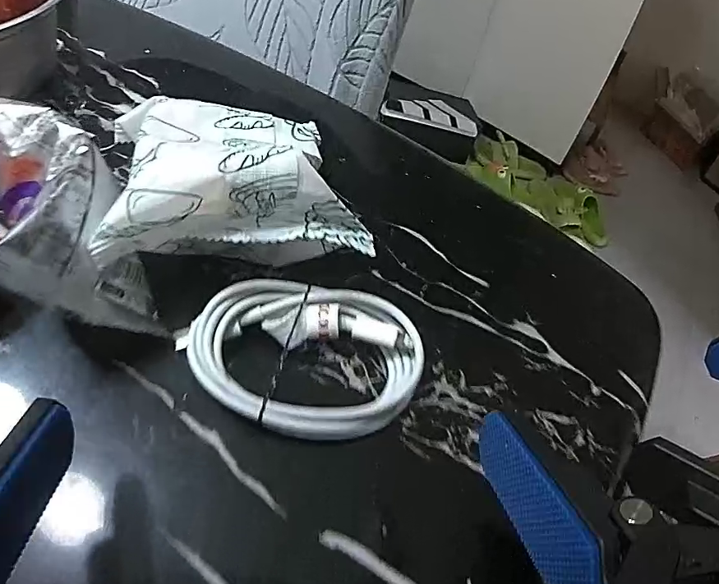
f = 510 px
- Hey, which is nearer the camera, pixel (280, 478) or pixel (481, 304)?
- Pixel (280, 478).
- Who's farther from the camera here, pixel (384, 459) or pixel (369, 219)?
- Pixel (369, 219).
- I'd like to know the distance between pixel (470, 523) and pixel (129, 77). [mm]
- 272 millimetres.
- From the camera's point of view, is pixel (629, 146) more than 1000 millimetres away?
- Yes.
- For this image, determine the depth of pixel (129, 77). [mm]
- 243 millimetres.
- distance from camera to pixel (470, 523)? [mm]
- 149 millimetres.
